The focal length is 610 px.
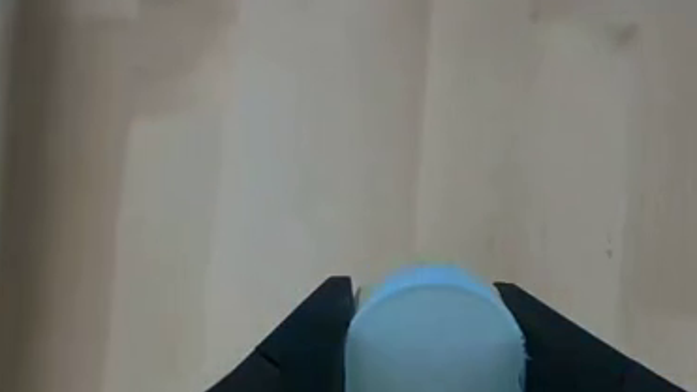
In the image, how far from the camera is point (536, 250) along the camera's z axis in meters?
0.273

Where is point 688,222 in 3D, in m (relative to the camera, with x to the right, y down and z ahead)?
(0.153, 0.012, 0.266)

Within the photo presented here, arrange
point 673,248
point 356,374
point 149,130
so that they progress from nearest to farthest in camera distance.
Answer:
point 356,374 < point 673,248 < point 149,130

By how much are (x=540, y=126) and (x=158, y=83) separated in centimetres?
18.3

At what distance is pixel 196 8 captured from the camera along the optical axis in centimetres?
30.0

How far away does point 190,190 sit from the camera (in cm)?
29.3

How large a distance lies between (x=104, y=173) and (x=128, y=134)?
22 millimetres

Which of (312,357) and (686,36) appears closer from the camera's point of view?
(312,357)

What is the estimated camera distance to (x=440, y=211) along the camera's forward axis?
279 millimetres

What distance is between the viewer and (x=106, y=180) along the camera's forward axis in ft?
0.978

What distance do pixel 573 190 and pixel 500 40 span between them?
7.8cm

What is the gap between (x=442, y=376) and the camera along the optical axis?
87 mm

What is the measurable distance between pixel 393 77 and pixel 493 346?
0.215 m

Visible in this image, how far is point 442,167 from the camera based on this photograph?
0.281m

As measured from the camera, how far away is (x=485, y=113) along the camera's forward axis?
0.920 feet

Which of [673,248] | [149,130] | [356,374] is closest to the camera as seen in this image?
[356,374]

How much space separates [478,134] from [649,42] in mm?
90

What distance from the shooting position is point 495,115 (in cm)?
28.0

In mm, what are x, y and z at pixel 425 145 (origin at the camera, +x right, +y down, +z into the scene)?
(36, -24, 282)

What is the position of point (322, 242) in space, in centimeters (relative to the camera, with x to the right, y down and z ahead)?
(-1.2, 2.2, 28.4)

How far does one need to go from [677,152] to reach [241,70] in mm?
206

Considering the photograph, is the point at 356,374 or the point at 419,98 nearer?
the point at 356,374

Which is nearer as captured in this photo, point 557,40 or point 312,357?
point 312,357
